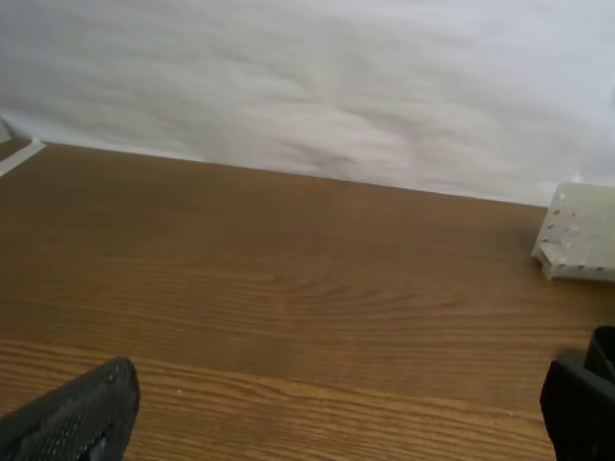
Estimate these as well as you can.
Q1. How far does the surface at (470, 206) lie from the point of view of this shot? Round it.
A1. Roughly 23in.

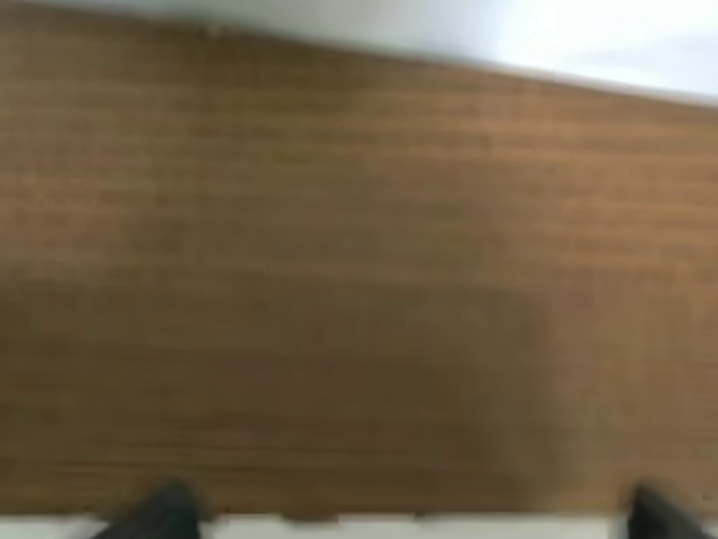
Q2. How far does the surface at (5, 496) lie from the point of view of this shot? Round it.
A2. Roughly 7in.

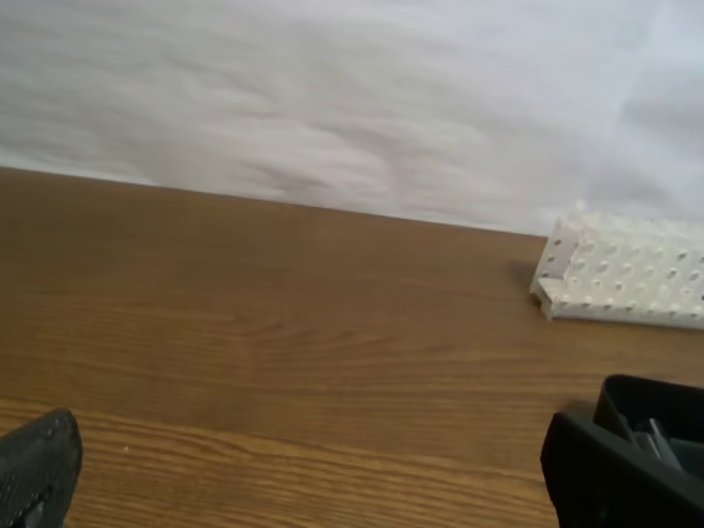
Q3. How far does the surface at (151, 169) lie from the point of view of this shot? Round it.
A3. Roughly 25in.

